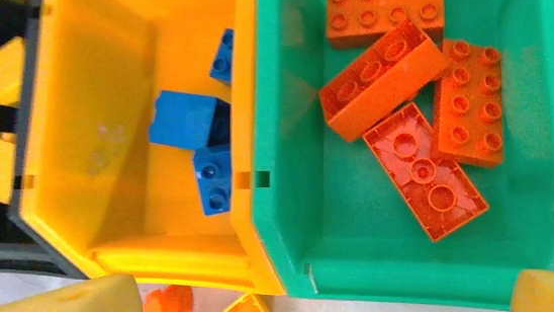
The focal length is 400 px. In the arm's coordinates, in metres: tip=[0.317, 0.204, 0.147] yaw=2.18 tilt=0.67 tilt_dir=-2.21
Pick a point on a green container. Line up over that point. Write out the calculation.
Green container: pixel (342, 237)
Spot straight below the gripper: (375, 253)
Gap right in the picture ≈ -0.023 m
Gap up in the picture ≈ 0.005 m
Picture right, in the arm's axes = (cos(yaw), sin(yaw)) = (cos(2.18), sin(2.18)) = (-0.572, 0.820)
Picture up, in the arm's axes = (-sin(yaw), cos(yaw)) = (-0.820, -0.572)
Move = gap right × picture right + gap up × picture up = -0.023 × (-0.572, 0.820) + 0.005 × (-0.820, -0.572) = (0.009, -0.022) m
Target = tip + move = (0.317, 0.204) + (0.009, -0.022) = (0.326, 0.182) m
Distance to move = √(0.009² + (-0.022)²) = 0.024 m
Lined up before the move (within 0.02 m)? 0.024 ≥ 0.02, so no
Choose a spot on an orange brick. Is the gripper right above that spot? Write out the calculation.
Orange brick: pixel (365, 9)
Spot straight below the gripper: (375, 253)
Gap right in the picture ≈ -0.003 m
Gap up in the picture ≈ 0.127 m
Picture right, in the arm's axes = (cos(yaw), sin(yaw)) = (cos(2.18), sin(2.18)) = (-0.572, 0.820)
Picture up, in the arm's axes = (-sin(yaw), cos(yaw)) = (-0.820, -0.572)
Move = gap right × picture right + gap up × picture up = -0.003 × (-0.572, 0.820) + 0.127 × (-0.820, -0.572) = (-0.102, -0.075) m
Target = tip + move = (0.317, 0.204) + (-0.102, -0.075) = (0.215, 0.129) m
Distance to move = √((-0.102)² + (-0.075)²) = 0.127 m
Lined up (within 0.02 m)? 0.127 ≥ 0.02, so no
